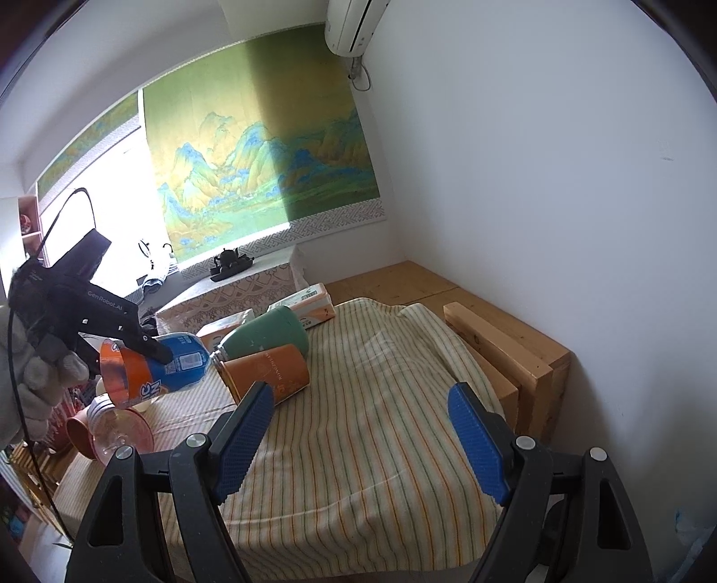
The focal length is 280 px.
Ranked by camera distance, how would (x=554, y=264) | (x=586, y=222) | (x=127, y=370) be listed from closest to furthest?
(x=127, y=370), (x=586, y=222), (x=554, y=264)

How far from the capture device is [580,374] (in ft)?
1.903

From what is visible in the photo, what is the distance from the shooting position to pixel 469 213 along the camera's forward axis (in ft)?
3.128

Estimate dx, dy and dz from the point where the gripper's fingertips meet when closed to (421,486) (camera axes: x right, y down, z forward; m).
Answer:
(0.039, 0.080, 0.025)

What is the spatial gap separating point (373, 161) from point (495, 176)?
1097mm

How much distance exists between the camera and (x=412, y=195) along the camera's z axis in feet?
4.625

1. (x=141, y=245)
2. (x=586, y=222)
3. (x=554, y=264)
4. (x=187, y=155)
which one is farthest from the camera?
(x=141, y=245)

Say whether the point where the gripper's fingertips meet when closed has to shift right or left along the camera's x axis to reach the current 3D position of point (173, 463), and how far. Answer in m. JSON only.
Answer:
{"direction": "left", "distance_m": 0.053}

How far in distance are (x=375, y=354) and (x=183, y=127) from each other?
1969 millimetres

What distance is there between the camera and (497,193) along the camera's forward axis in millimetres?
744

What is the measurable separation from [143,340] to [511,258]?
37.01 inches

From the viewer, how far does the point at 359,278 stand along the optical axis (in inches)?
69.67

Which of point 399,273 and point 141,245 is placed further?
point 141,245

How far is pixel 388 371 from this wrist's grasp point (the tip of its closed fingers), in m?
0.162

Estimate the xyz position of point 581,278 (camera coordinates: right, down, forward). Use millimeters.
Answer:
(551, -81, 519)

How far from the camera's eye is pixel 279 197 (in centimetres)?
158.5

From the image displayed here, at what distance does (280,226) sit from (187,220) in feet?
2.142

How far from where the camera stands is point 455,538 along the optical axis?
12.5cm

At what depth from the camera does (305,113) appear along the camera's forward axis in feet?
4.608

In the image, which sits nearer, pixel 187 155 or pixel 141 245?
pixel 187 155

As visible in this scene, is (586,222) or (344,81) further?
(344,81)

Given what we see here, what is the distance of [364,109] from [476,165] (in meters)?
1.120

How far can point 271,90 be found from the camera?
1.291 meters

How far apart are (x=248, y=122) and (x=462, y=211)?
1.421 meters

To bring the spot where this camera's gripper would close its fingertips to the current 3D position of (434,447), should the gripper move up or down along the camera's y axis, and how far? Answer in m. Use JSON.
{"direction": "down", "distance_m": 0.065}

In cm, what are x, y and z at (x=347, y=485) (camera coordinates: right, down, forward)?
(-0.9, 12.8, 17.3)

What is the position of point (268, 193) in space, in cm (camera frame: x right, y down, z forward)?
(-57.8, -73.6, 156.1)
